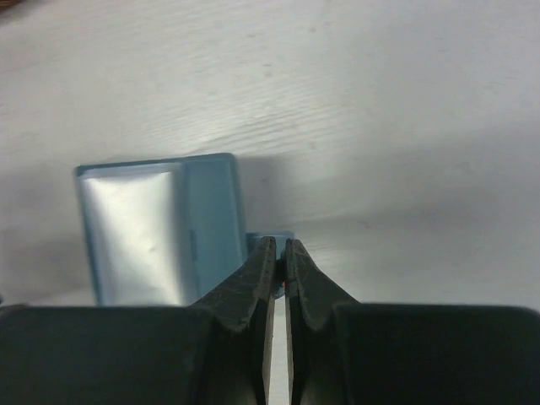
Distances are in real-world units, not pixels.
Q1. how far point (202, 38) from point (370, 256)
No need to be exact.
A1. 171 millimetres.

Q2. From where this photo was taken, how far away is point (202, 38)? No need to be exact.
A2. 227 millimetres.

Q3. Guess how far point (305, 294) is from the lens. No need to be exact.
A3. 86 millimetres.

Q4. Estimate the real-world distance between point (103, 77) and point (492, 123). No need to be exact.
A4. 242 millimetres.

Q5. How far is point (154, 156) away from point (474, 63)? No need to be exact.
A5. 202 millimetres.

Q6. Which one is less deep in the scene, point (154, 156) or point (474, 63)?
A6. Point (474, 63).

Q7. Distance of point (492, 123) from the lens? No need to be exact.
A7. 202 millimetres.

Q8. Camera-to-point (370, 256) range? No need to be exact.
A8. 227 millimetres.

